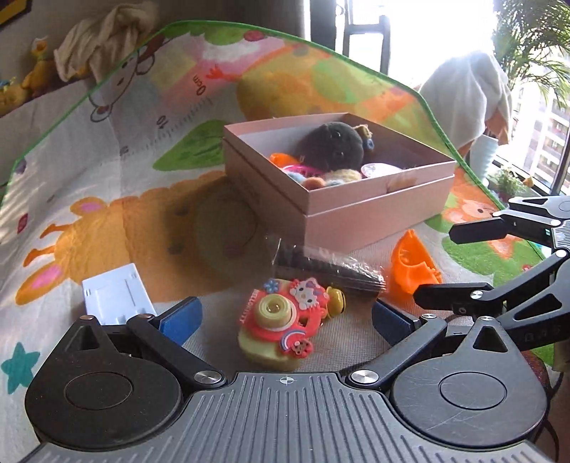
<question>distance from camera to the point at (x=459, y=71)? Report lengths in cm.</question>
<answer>77.4 centimeters.</answer>
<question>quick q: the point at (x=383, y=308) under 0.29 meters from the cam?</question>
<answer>Yep.</answer>
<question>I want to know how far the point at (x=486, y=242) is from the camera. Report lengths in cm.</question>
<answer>23.5 centimeters.</answer>
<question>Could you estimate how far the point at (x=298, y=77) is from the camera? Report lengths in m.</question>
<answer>0.415 meters.</answer>
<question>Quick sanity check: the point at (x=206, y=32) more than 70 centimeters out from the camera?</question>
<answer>Nope.</answer>
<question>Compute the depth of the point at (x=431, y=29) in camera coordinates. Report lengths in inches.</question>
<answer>62.4 inches.</answer>
